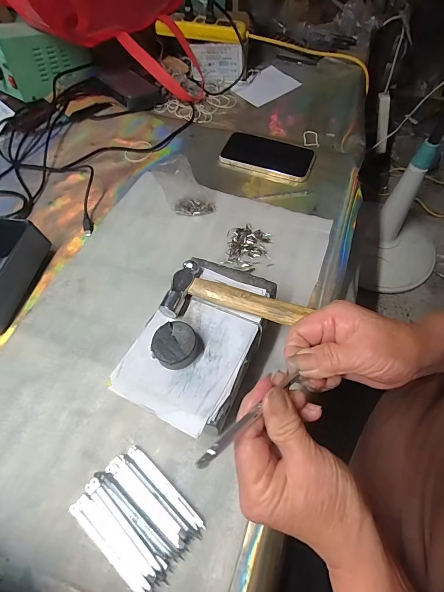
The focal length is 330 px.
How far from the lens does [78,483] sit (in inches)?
13.20

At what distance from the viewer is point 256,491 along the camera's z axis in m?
0.211

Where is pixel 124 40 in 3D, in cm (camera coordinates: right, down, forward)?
(-16.6, -44.6, 55.3)

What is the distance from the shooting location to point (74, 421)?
14.12 inches

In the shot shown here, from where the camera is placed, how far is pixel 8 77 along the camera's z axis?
550 mm

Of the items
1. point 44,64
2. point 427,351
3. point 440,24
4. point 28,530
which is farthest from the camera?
point 440,24

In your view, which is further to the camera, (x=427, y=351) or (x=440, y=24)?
(x=440, y=24)

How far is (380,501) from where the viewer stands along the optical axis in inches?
11.69

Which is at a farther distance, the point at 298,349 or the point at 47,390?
the point at 47,390

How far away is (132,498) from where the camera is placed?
32.2cm

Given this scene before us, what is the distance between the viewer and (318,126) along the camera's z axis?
0.564m

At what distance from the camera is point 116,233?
468mm

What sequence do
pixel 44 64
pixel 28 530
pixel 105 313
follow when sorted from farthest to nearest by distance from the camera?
pixel 44 64
pixel 105 313
pixel 28 530

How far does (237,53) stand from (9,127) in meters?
0.428

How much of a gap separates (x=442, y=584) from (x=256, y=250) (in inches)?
13.44

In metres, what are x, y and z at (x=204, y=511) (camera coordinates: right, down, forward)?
(-0.011, 0.183, 0.316)

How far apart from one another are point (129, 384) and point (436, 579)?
256mm

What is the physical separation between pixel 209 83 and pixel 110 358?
581 mm

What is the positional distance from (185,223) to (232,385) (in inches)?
9.90

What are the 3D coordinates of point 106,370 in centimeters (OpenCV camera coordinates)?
(-11.8, 7.4, 37.9)

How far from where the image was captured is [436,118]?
114.7 cm

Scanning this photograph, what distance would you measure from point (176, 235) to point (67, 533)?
1.045 feet
